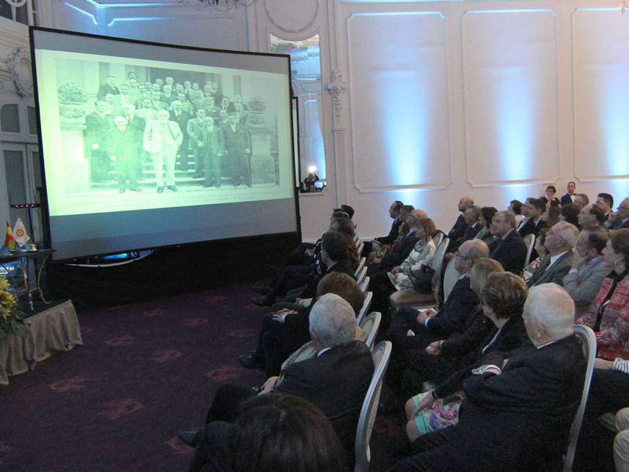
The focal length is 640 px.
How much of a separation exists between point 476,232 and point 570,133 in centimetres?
521

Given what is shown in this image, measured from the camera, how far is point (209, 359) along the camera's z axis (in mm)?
5426

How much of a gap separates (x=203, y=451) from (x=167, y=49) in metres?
7.16

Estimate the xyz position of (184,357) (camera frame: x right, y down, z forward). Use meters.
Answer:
(-1.10, 1.04, 5.52)

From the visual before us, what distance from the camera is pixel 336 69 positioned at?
35.3 ft

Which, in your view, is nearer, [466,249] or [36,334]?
[466,249]

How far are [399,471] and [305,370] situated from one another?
0.51 m

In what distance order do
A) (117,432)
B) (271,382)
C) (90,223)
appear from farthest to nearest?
1. (90,223)
2. (117,432)
3. (271,382)

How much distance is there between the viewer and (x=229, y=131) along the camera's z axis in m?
9.08

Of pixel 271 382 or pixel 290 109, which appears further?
pixel 290 109

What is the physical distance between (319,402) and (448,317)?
4.84 feet

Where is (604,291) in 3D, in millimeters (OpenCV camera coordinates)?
(1609, 309, 3428)

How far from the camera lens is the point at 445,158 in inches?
438

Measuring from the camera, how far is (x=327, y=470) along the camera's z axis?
1486mm

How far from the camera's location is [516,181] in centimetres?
1113

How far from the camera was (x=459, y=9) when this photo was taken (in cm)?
1089

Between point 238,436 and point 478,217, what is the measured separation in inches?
242

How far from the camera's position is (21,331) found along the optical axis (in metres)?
5.14

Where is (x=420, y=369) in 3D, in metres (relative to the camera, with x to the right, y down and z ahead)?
(0.59, 0.74, 3.49)

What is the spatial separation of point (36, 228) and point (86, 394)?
490 cm

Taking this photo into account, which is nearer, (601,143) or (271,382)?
(271,382)

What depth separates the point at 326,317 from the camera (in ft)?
8.48

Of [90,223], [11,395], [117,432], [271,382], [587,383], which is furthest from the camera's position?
[90,223]
